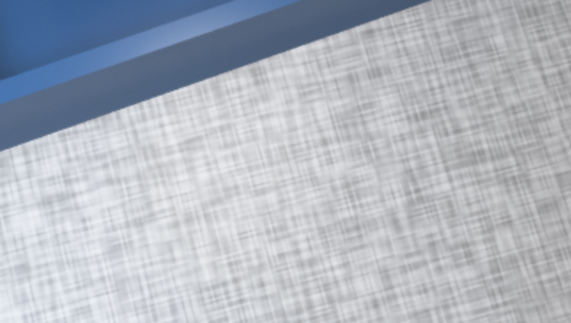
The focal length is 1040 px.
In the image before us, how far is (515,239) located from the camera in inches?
20.31

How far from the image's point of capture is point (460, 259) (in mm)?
511

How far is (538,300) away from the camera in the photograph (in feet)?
1.676

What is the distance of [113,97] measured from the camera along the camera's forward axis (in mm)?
486

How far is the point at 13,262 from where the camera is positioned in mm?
492

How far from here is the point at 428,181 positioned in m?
0.518
